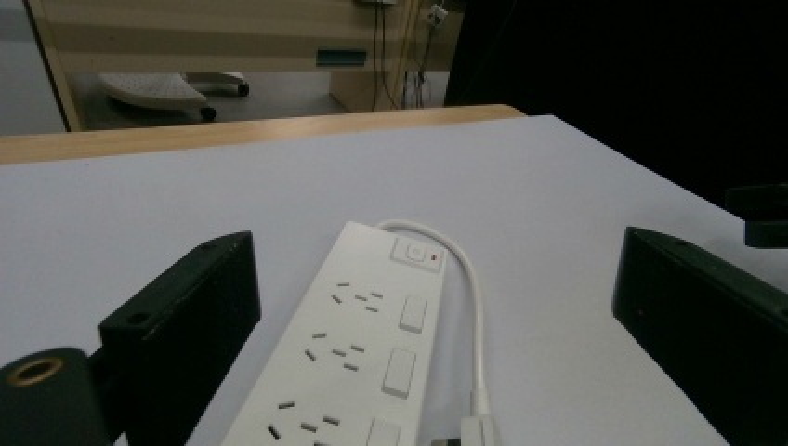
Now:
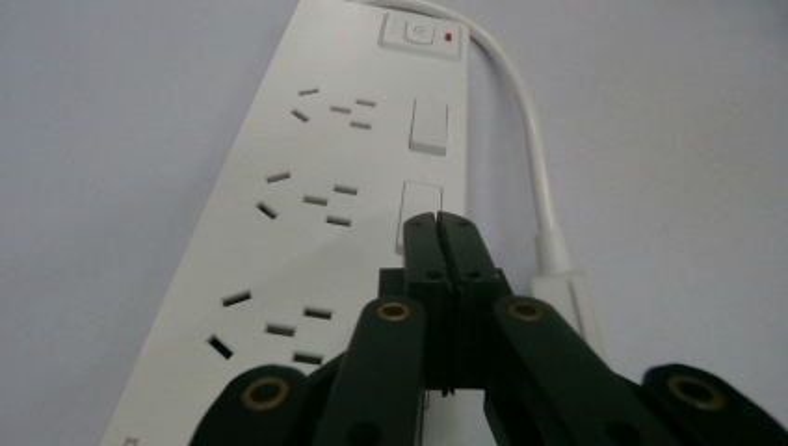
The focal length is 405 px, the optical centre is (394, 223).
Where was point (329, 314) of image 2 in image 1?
[338, 422]
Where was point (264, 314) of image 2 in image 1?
[301, 417]
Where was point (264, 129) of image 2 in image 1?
[315, 305]
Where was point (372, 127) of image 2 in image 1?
[378, 311]
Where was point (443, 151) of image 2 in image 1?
[419, 331]
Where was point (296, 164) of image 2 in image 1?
[330, 329]
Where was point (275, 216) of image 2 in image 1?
[314, 359]
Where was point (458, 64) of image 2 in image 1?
[437, 275]
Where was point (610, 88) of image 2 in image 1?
[546, 297]
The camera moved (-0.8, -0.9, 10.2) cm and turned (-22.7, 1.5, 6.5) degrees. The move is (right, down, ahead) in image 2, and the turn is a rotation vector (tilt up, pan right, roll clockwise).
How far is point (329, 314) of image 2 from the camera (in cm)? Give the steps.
Match in image 1: (338, 422)
Lens distortion: small
Without the rotation = (338, 422) rotated by (22.7, -1.5, -6.5) degrees = (345, 253)
Disparity in y = 253 − 314 = -61 px
Pixels from centre = 253 − 223 = 30 px
Depth = (focal length × move down − pixels from centre × move ahead) / disparity = (405 × (-0.9) − 30 × 10.2) / (-61) = (-364.5 − 306) / (-61) = -670.5 / (-61) = 11.0 cm
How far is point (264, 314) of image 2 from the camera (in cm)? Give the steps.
Match in image 1: (301, 417)
Lens distortion: small
Without the rotation = (301, 417) rotated by (22.7, -1.5, -6.5) degrees = (312, 253)
Disparity in y = 253 − 314 = -61 px
Pixels from centre = 253 − 223 = 30 px
Depth = (focal length × move down − pixels from centre × move ahead) / disparity = (405 × (-0.9) − 30 × 10.2) / (-61) = (-364.5 − 306) / (-61) = -670.5 / (-61) = 11.0 cm
